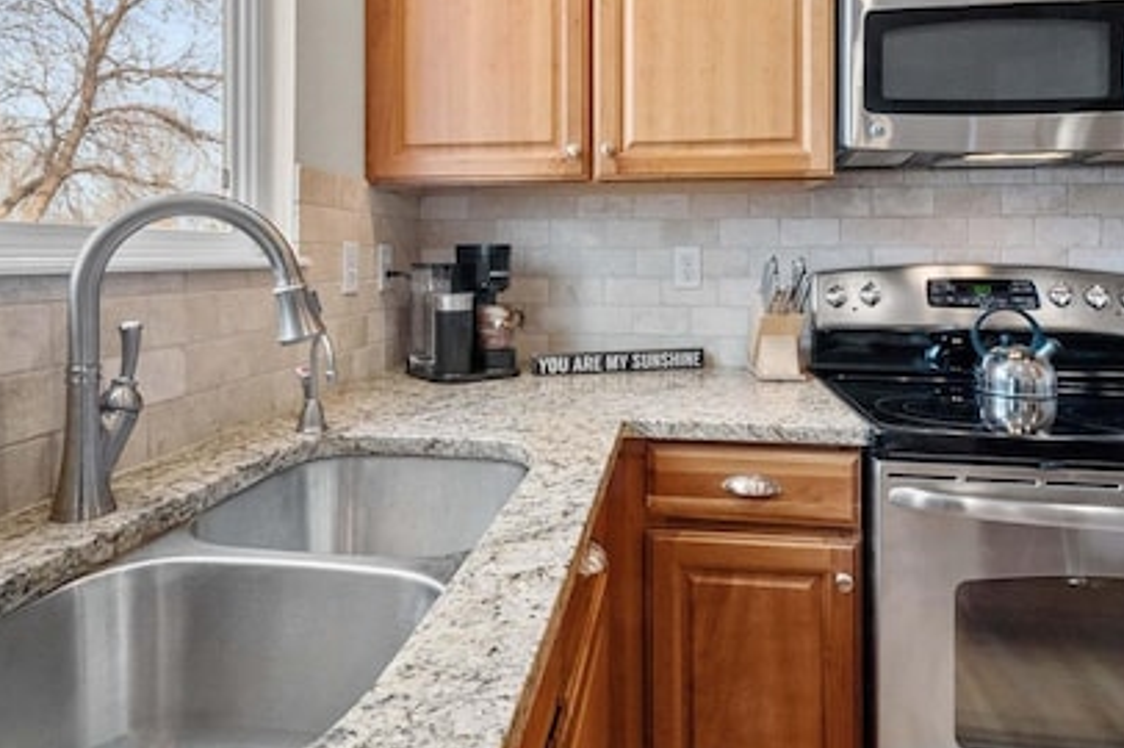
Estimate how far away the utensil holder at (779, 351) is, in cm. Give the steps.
Endpoints: (779, 313), (779, 382)
Real size ≈ 16.1 cm
Size in the image = 382 − 313 = 69 px
Focal length ≈ 810 px
Distance = focal length × real size / size in the image = 810 × 16.1 / 69 = 189.0 cm
